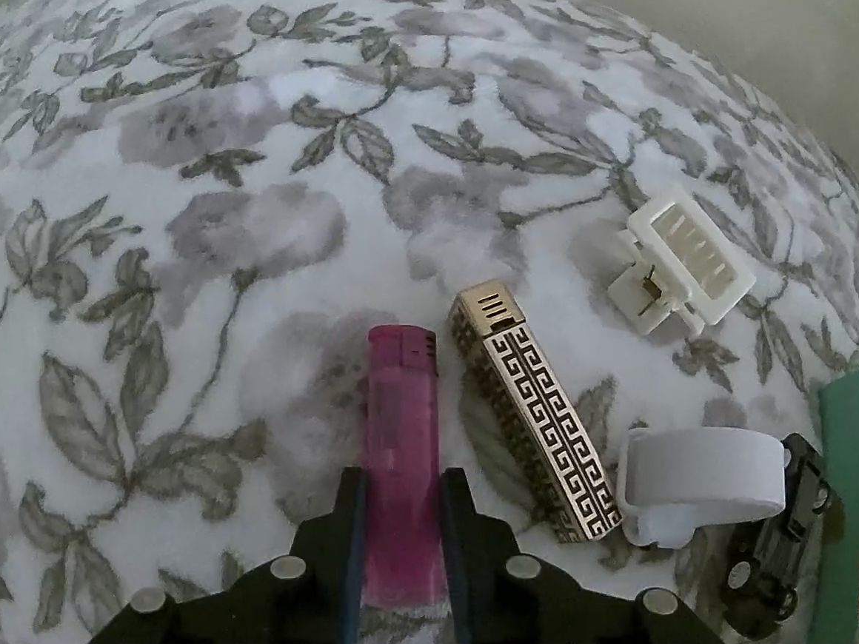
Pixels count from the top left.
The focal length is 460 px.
Hey, can you tell me if the translucent magenta plastic tube is wider than 0.8 cm? Reply YES or NO. -> YES
Horizontally in the photo, is the path from the black toy car to the floral cloth near column 101, row 276 to the right or to the left? -> Left
Going by the photo, to move the translucent magenta plastic tube to where the black toy car is, would you go right or left? -> Right
